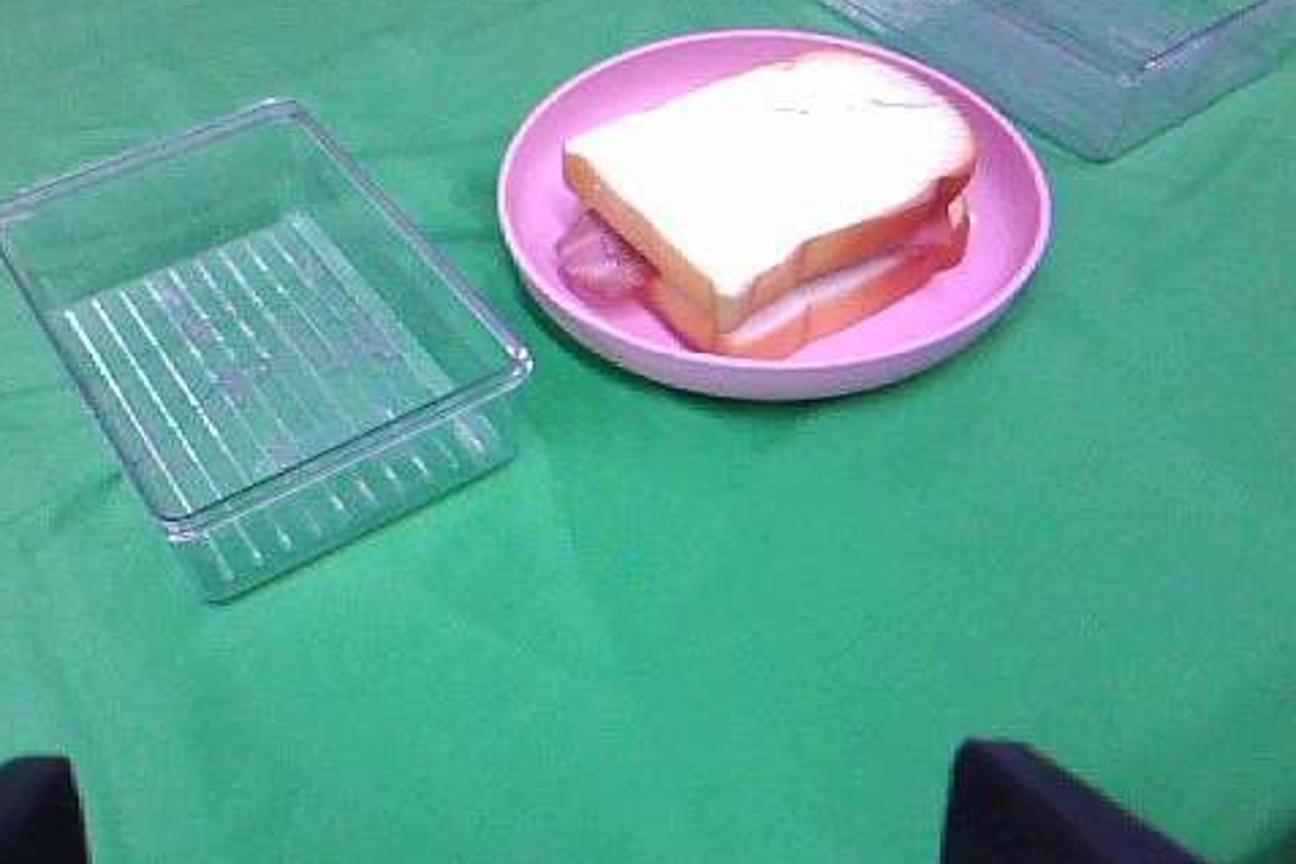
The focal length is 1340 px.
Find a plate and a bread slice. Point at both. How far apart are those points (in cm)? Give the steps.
Plate: pixel (938, 319), depth ≈ 50.4 cm
Bread slice: pixel (775, 175), depth ≈ 49.5 cm
Offset in the image plane ≈ 8.2 cm
Depth offset = 50.4 − 49.5 = 0.9 cm
Total distance = √(offset in the image plane² + depth offset²) = √(8.2² + 0.9²) = 8.2 cm
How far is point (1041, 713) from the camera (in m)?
0.403
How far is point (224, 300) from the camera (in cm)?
54.2
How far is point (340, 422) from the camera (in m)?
0.492
